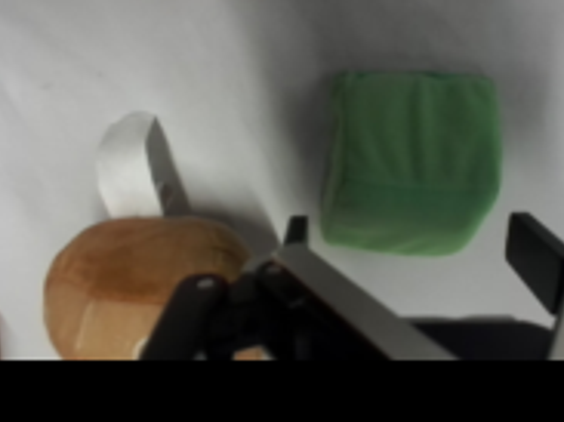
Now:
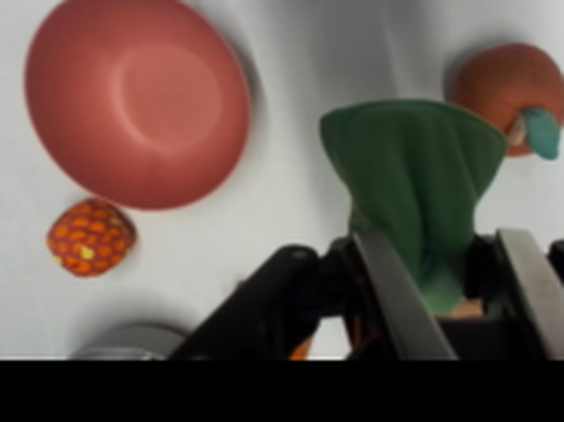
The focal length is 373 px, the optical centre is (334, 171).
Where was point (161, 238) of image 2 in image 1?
out of view
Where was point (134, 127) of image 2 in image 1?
out of view
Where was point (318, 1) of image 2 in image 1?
out of view
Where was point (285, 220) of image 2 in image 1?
out of view
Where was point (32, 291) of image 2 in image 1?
out of view
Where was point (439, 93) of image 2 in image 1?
out of view
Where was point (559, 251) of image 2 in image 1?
on the gripper
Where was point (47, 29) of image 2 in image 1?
out of view
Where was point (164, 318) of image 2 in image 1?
out of view
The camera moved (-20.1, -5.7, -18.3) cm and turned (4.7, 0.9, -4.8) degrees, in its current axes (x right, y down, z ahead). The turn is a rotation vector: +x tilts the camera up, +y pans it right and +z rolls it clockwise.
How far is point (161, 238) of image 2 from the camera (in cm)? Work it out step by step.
In image 1: out of view, so can't triangulate
Estimated depth ≈ 38.2 cm
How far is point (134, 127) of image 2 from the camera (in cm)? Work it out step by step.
In image 1: out of view, so can't triangulate
Estimated depth ≈ 34.9 cm
